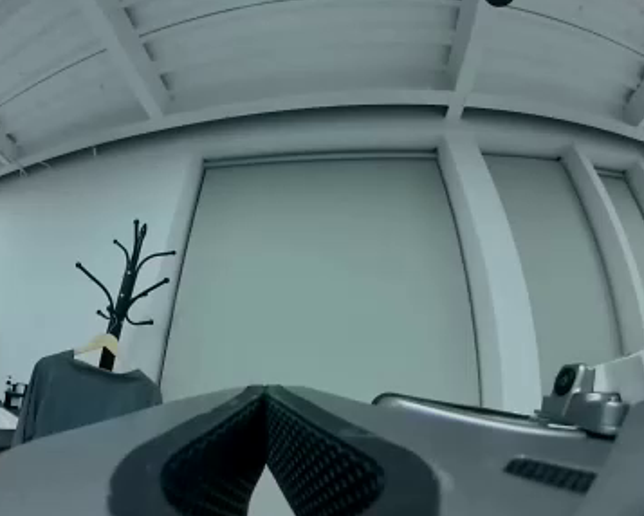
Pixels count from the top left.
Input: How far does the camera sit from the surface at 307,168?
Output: 1.773 meters
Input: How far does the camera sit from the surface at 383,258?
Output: 1.509 meters
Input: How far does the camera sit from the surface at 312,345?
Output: 1.316 meters
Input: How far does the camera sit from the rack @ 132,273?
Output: 0.905 meters
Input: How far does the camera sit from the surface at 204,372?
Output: 1.238 meters
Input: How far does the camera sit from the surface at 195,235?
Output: 1.566 meters
